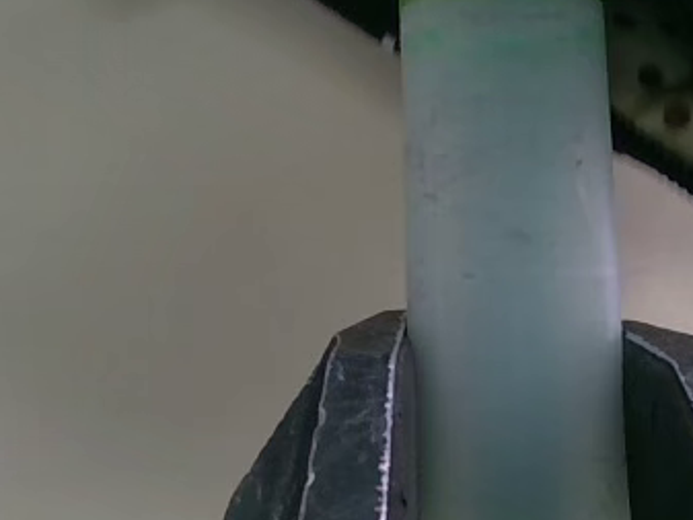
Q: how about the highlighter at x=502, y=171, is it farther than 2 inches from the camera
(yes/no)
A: Yes.
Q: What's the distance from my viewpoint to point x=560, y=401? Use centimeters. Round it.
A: 8 centimeters.
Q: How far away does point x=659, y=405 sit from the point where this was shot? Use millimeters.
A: 74 millimeters.
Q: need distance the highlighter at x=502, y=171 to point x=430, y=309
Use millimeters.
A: 17 millimeters.
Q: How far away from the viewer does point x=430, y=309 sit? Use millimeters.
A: 86 millimeters.
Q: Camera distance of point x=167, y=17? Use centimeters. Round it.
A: 14 centimeters.
